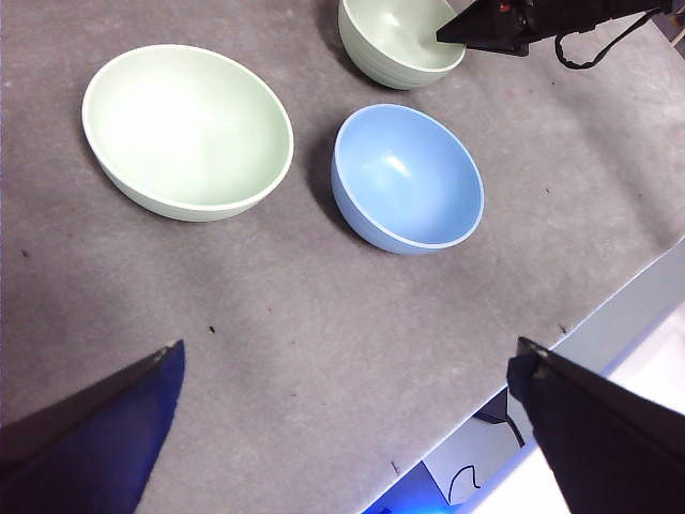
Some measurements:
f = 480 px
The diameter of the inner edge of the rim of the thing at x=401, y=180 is 130 millimeters.
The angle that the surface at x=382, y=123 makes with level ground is 64°.
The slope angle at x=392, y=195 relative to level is 5°.
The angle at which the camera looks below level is 56°.
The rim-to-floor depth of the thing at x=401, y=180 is 49 millimeters.
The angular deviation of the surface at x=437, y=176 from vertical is 37°.
